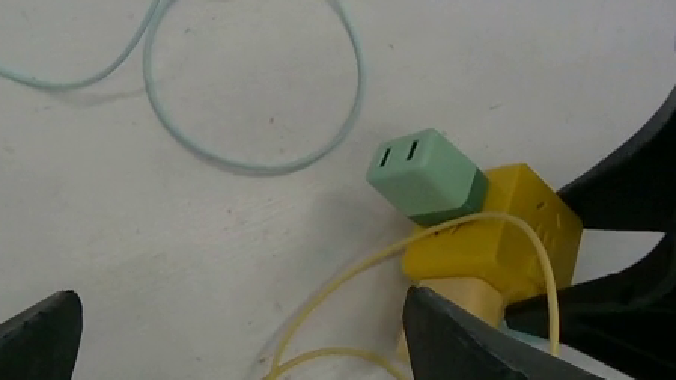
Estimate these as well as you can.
Operator: To slide the cube at (524, 229) toward the centre of the photo, which side of it should I push, left or right?
Robot: right
Operator: If the two vertical halves of the frame changed places, would the cube at (524, 229) be found to the left of the centre line?
Robot: yes
